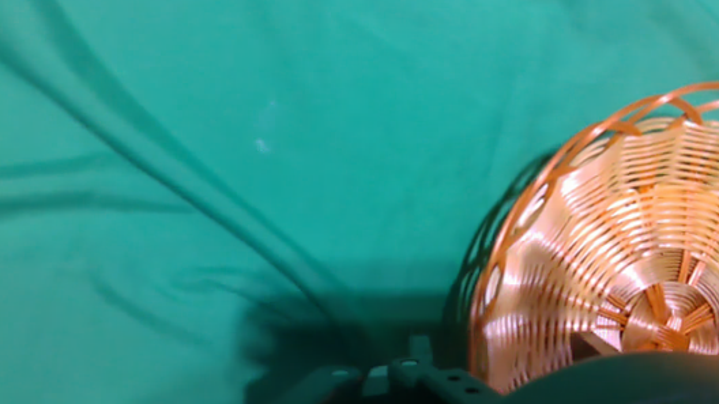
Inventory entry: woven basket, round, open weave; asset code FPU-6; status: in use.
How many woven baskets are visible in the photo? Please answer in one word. One
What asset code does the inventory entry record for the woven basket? The asset code recorded for the woven basket is FPU-6.
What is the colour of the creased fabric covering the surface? The fabric is teal green.
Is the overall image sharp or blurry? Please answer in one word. Blurry
From this vantage point, how far off is the spot at (639,264)? Answer in mm. approx. 267mm
Give the depth of the spot seen at (648,230) relative to the camera. Answer in mm. approx. 266mm
Depth of the spot at (206,246) from the viewer? Answer in mm. approx. 253mm
